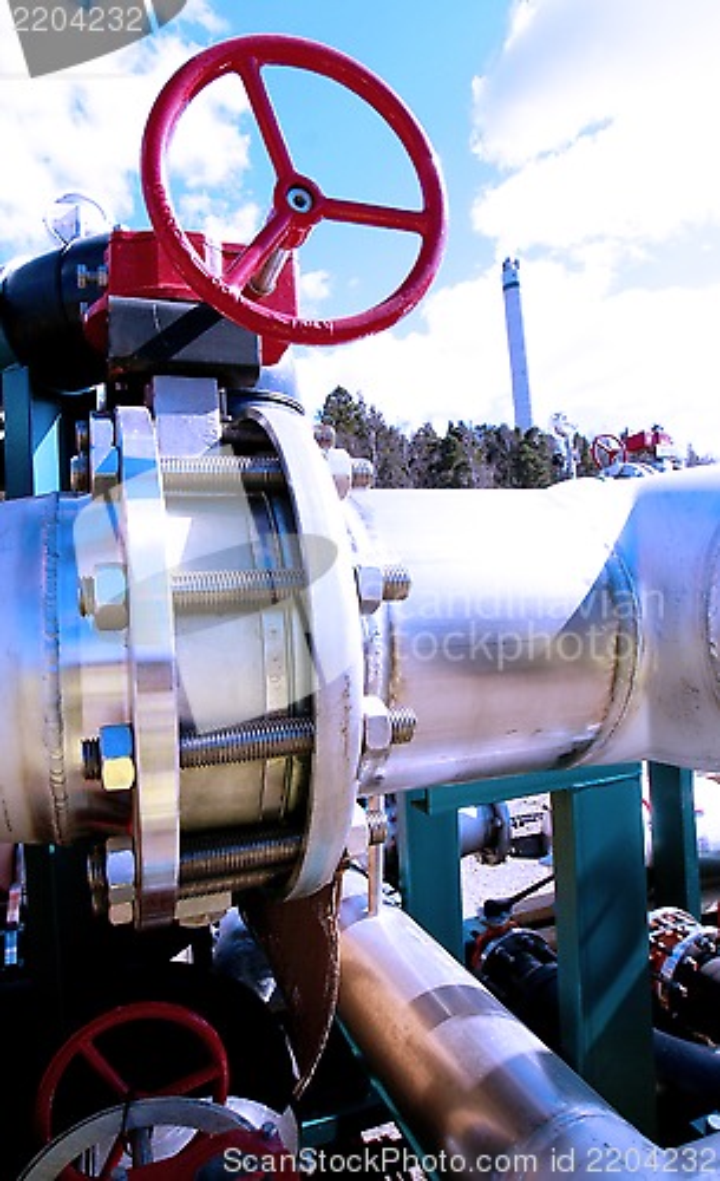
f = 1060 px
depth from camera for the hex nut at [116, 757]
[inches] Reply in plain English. 26.9 in or so.
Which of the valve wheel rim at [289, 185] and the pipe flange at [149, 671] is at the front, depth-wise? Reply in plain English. That would be the pipe flange.
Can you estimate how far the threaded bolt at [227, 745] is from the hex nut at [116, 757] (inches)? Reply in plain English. Looks like 3.1 in.
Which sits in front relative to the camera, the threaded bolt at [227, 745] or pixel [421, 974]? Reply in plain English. I'd say the threaded bolt at [227, 745].
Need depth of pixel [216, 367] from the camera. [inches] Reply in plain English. I'd estimate 40.7 in.
